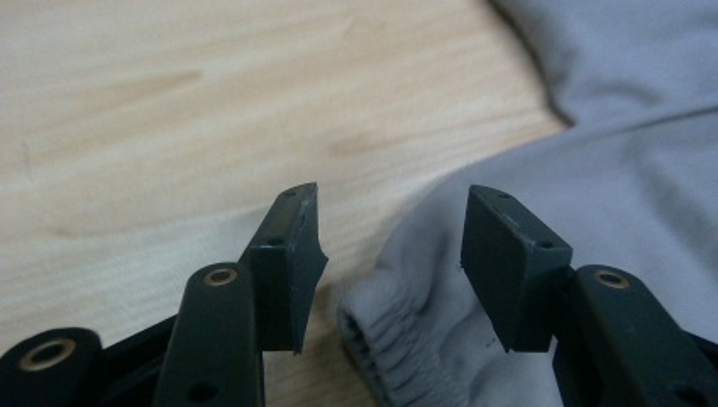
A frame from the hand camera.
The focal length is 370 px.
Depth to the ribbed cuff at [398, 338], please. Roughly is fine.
It's roughly 0.09 metres from the lens.
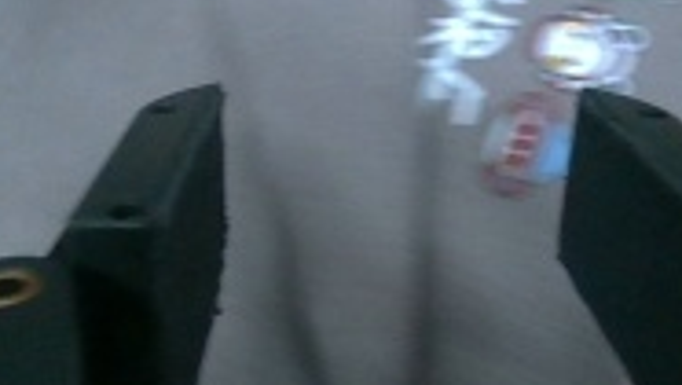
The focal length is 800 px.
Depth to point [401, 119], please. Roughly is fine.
It's roughly 0.14 metres from the lens.
